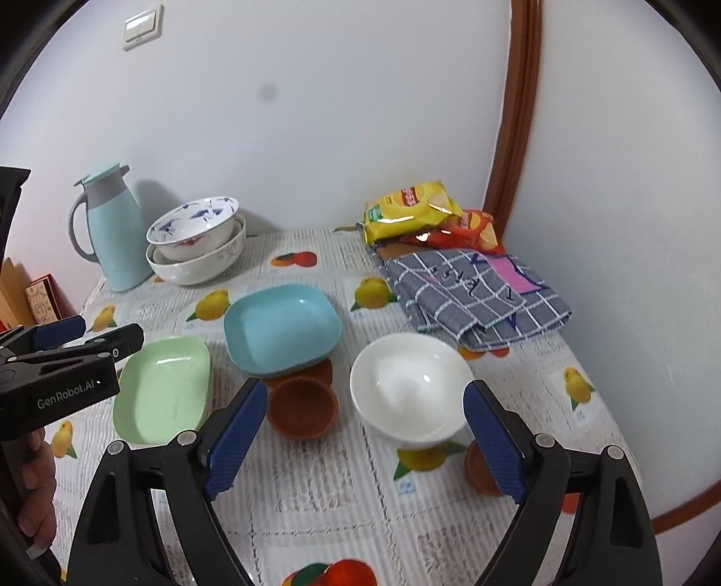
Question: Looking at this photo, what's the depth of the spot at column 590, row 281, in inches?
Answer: 16.0 inches

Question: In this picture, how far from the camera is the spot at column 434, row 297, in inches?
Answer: 13.5 inches

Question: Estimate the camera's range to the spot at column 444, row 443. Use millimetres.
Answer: 259 millimetres

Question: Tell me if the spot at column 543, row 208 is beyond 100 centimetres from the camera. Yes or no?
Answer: no

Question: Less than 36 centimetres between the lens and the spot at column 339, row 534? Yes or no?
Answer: yes

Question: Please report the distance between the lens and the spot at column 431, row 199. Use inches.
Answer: 18.1 inches

